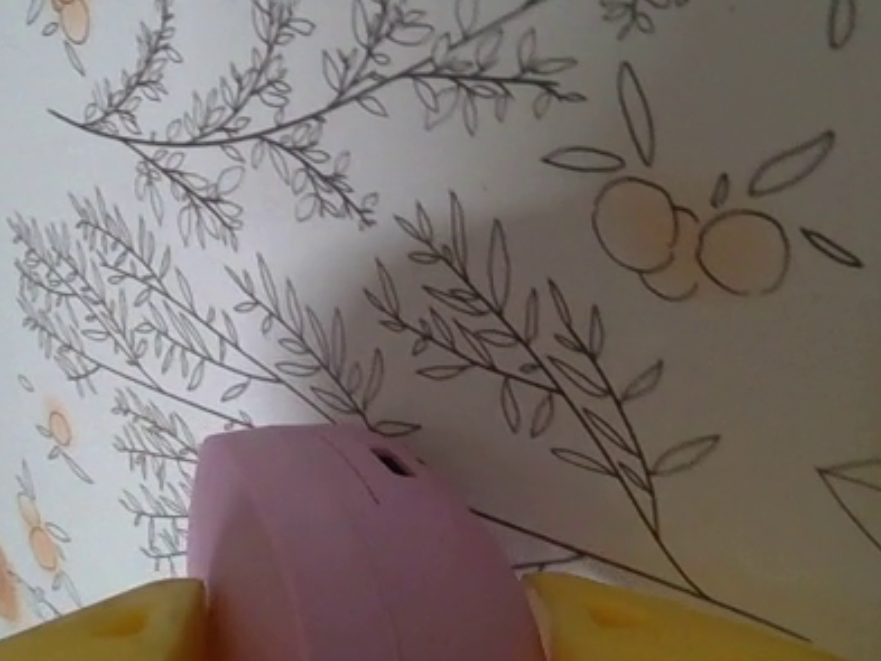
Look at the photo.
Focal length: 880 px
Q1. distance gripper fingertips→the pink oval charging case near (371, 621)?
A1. 0.6 inches

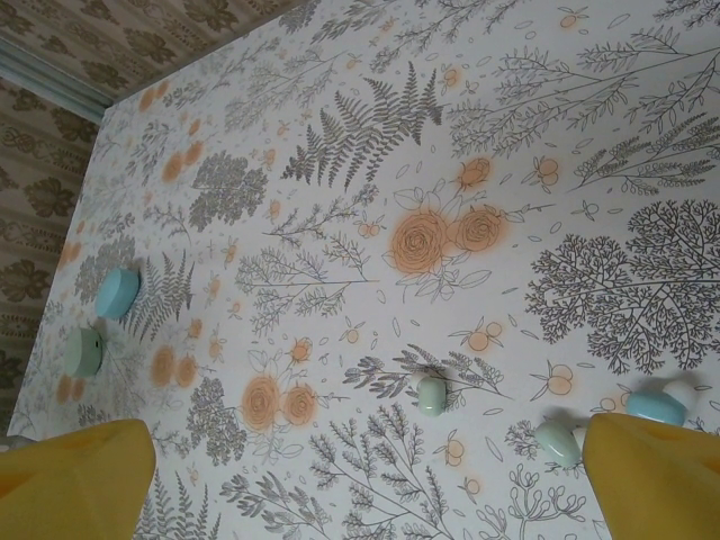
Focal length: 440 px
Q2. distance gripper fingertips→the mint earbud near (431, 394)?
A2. 6.4 inches

